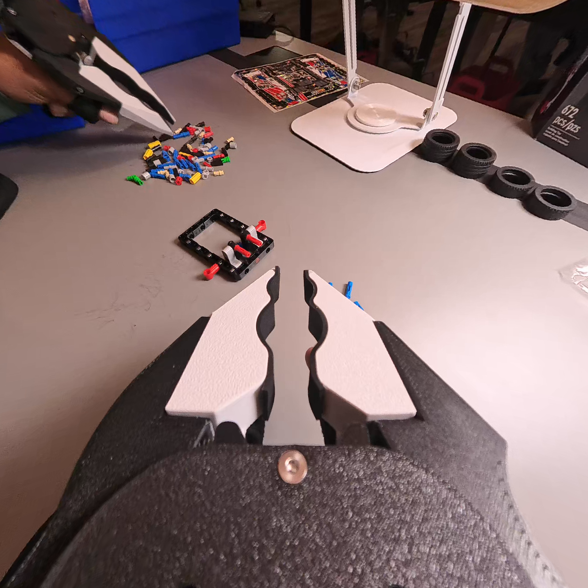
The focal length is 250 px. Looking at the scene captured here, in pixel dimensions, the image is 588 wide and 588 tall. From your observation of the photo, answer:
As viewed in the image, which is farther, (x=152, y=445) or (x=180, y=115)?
(x=180, y=115)

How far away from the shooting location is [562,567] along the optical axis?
141 mm

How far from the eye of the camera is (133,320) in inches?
8.72

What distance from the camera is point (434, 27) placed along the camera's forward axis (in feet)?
4.606

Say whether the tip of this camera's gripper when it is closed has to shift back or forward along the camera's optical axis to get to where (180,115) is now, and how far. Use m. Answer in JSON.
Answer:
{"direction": "forward", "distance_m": 0.247}

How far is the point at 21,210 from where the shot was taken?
29.4 centimetres

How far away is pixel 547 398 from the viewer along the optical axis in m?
0.185

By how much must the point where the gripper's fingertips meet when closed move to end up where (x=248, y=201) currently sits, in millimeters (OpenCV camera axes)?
(-54, -96, 144)

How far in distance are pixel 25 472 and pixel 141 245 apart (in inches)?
7.86

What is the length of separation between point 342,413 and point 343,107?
0.474 metres

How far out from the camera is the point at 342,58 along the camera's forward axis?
50.7cm

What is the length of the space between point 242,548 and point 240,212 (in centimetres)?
28.9

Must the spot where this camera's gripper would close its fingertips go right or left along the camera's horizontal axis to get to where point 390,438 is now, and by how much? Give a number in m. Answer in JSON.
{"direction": "right", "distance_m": 0.023}

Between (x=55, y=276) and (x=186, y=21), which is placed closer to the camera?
(x=55, y=276)

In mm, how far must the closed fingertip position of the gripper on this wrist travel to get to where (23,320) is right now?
257

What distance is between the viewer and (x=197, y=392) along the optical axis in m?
0.068

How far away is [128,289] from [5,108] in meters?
0.277

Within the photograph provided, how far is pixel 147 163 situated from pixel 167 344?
0.264 metres

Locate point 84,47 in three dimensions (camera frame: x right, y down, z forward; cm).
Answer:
(-23.5, -27.7, 27.6)

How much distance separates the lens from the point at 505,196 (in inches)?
11.60

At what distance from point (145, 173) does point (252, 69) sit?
0.340m

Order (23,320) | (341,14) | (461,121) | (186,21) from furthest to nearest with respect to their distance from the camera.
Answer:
(341,14) > (186,21) > (461,121) > (23,320)

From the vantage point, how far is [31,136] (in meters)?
0.365

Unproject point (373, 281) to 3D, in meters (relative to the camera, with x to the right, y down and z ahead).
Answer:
(0.077, -0.012, 0.239)

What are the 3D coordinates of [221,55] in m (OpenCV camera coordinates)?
(-0.154, -0.505, 0.522)

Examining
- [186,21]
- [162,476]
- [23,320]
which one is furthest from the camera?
[186,21]

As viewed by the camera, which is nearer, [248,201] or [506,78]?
[248,201]
